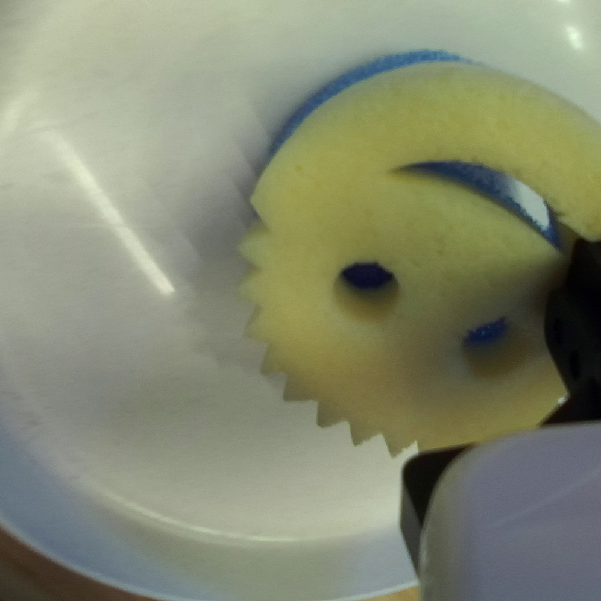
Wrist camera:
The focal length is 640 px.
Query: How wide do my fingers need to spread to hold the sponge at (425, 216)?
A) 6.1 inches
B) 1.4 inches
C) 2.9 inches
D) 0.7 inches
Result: C
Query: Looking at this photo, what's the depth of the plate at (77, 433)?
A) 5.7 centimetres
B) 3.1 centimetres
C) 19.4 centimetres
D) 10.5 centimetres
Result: C
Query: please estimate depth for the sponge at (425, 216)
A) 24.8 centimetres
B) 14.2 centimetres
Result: B
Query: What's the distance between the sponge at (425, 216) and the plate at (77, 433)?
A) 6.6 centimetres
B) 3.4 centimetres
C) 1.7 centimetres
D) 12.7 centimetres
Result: D
